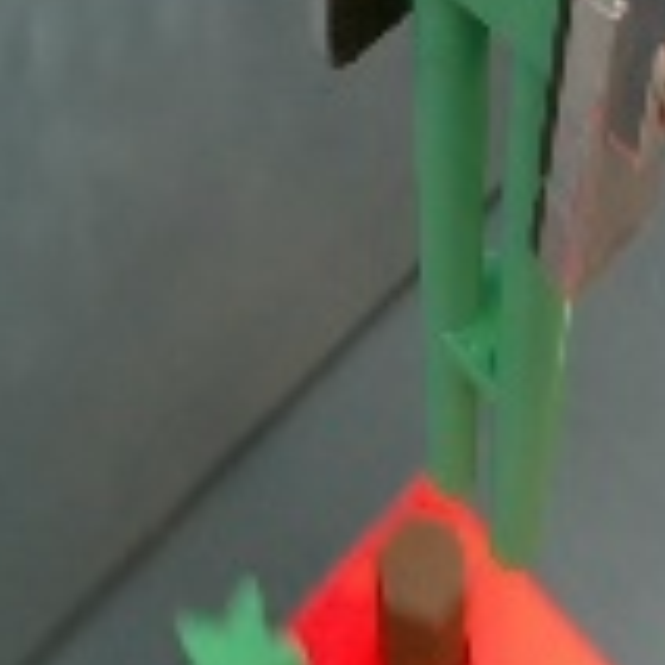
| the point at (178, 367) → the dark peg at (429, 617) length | 18 cm |
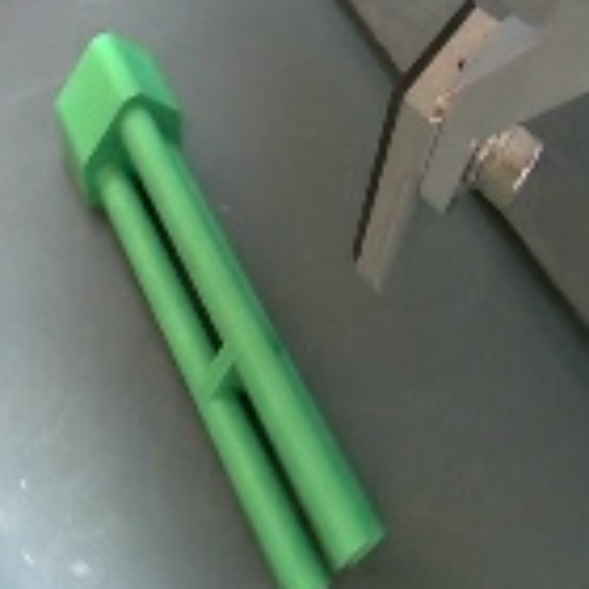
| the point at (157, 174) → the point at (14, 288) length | 6 cm |
